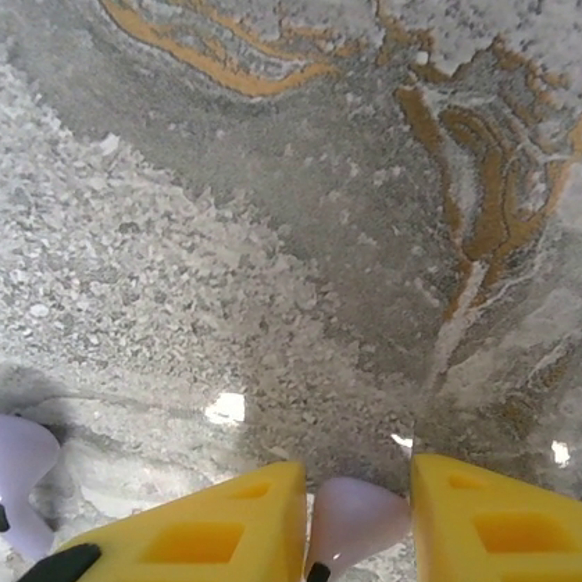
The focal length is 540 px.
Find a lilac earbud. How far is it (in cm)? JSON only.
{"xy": [9, 452], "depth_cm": 9.2}
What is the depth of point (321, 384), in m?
0.09
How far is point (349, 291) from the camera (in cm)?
8.5
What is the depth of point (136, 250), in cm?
8.8
